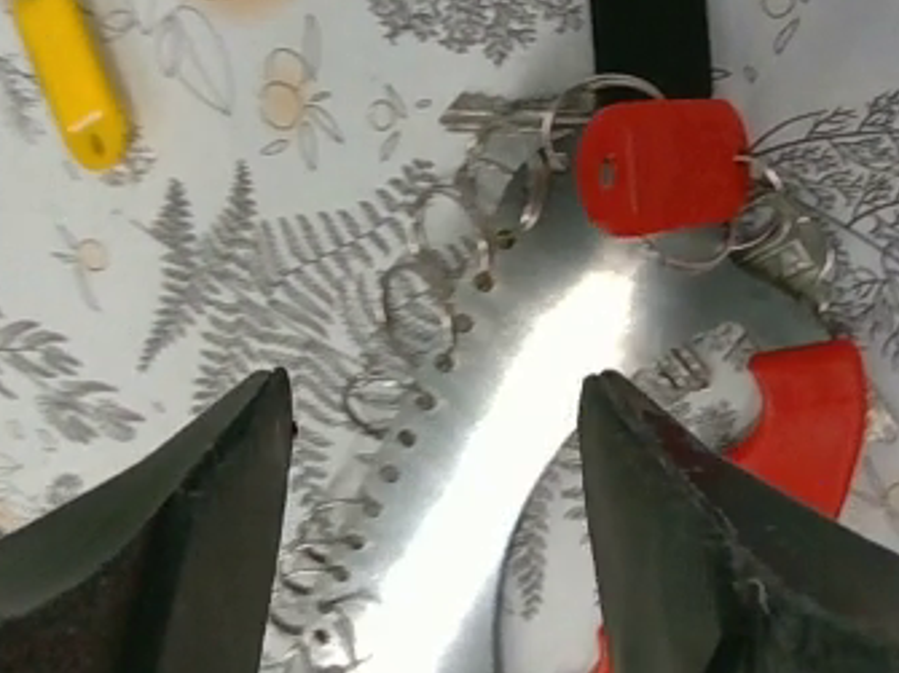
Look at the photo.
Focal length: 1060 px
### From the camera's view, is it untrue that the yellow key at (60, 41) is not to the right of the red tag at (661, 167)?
no

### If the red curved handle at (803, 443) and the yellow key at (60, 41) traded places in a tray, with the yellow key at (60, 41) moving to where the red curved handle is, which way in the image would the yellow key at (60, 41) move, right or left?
right

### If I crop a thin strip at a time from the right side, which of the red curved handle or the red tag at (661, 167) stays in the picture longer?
the red tag

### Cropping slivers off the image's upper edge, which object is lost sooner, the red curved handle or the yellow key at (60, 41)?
the yellow key

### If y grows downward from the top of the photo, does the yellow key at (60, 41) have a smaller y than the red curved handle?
yes

